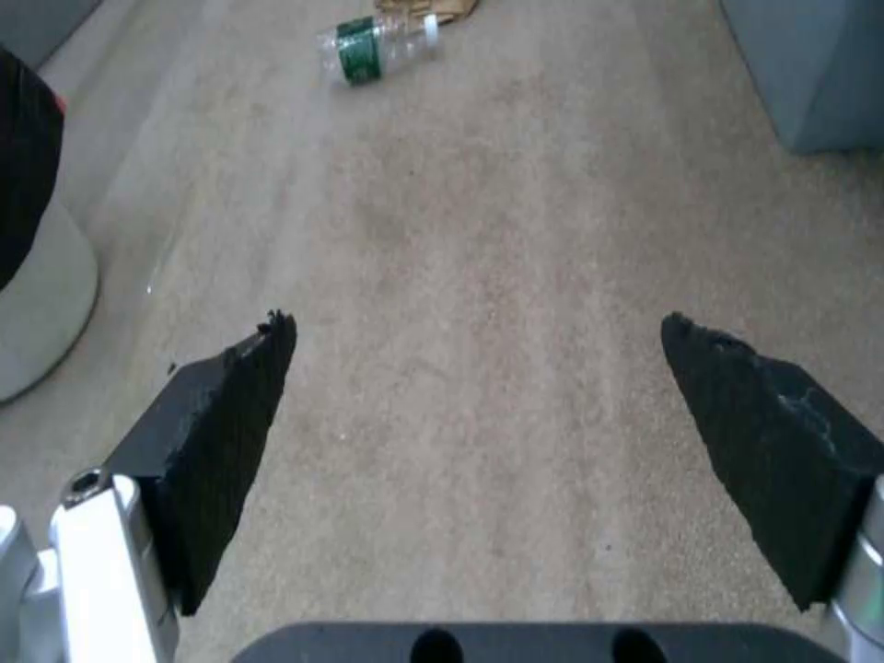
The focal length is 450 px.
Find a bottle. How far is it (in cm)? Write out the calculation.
Pixel: (364, 49)
Edge pixels: (320, 62), (438, 31)
Apparent size = sqrt((438 - 320)**2 + (62 - 31)**2) = 122 px
True size ~ 17.5 cm
Distance = focal length * true size / apparent size = 450 * 17.5 / 122 = 64.5 cm
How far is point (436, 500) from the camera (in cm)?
37.5
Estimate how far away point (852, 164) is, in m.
0.45
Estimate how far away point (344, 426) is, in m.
0.42
